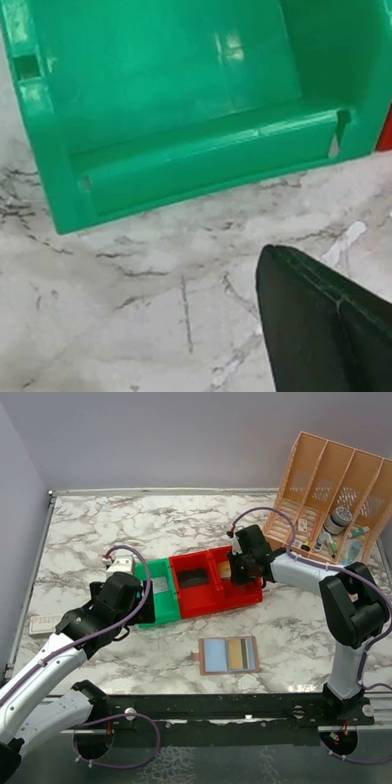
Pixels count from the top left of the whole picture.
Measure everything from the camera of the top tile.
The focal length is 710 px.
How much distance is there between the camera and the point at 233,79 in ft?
0.954

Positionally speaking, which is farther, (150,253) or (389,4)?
(150,253)

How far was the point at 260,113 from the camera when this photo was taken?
0.265 metres

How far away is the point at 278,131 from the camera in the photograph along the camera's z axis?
248mm

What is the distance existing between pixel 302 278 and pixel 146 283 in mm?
168

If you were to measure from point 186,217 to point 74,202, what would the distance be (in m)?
0.071

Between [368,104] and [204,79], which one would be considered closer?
[368,104]

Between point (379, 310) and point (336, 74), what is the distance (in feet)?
0.521

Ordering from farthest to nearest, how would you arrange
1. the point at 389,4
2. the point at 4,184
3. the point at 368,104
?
the point at 4,184 > the point at 368,104 > the point at 389,4

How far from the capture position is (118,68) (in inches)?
11.06

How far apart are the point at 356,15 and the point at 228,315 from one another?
0.430ft

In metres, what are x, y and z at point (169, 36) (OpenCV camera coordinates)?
(-0.011, -0.064, 0.284)

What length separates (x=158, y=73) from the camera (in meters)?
0.284

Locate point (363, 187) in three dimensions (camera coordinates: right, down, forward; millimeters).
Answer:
(67, -4, 307)

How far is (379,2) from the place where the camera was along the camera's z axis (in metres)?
0.217

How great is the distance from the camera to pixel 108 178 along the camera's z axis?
23.7 centimetres

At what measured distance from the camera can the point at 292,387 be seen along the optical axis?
13.3 cm
